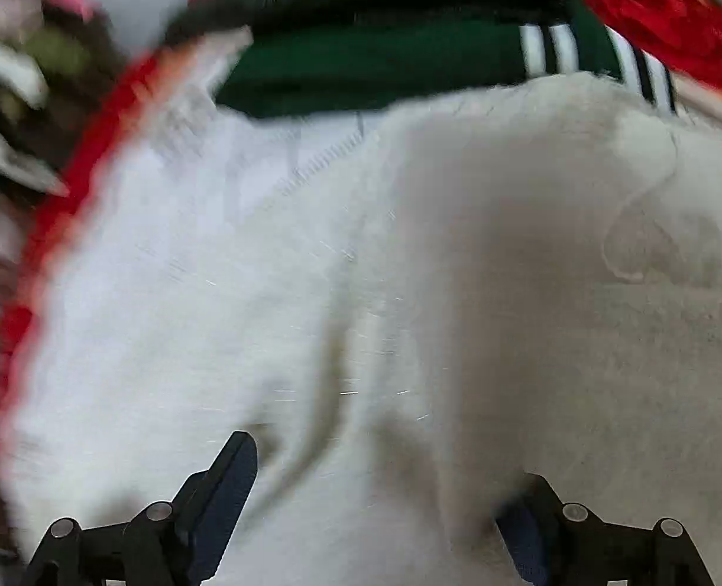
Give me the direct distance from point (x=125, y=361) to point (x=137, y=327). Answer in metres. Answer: They're about 0.028 metres apart.
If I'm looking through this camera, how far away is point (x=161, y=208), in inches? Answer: Somewhere near 10.8 inches.
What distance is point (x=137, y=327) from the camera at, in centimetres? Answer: 24.2 centimetres or so.
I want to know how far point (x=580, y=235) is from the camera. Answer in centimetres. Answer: That's 13.5 centimetres.
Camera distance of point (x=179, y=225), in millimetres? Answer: About 256 millimetres.
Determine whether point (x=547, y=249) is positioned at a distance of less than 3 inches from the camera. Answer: No
